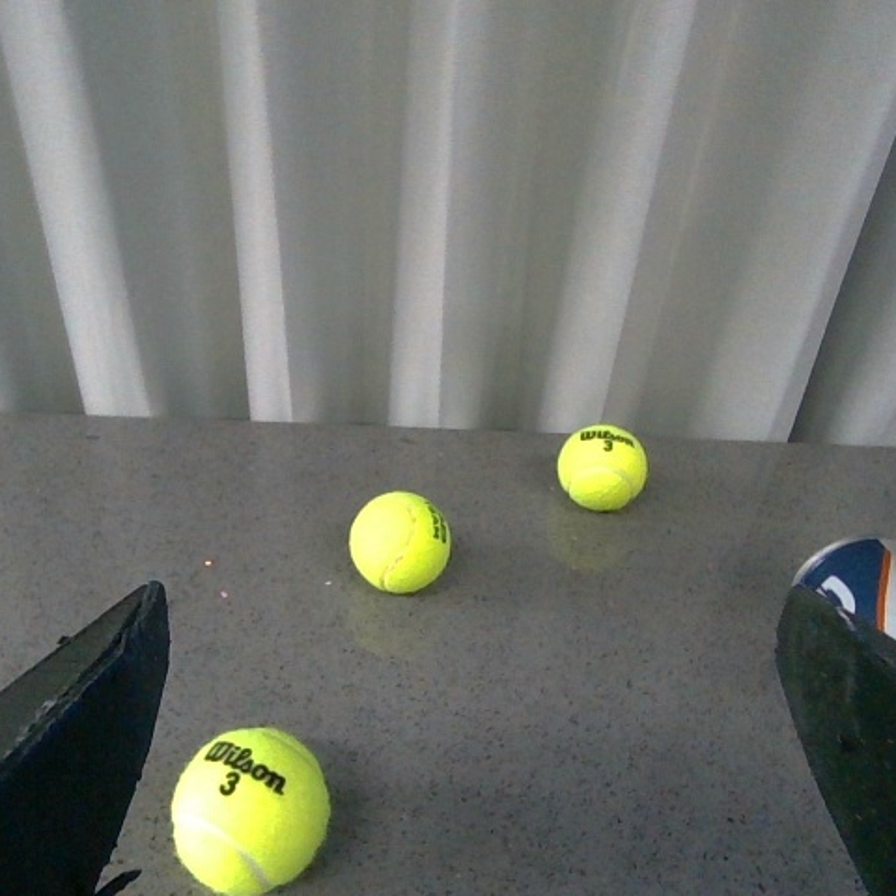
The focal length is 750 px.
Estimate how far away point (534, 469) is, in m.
0.662
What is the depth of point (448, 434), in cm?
70.6
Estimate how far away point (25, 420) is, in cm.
68.1
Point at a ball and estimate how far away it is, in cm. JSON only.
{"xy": [252, 809], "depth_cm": 30.5}
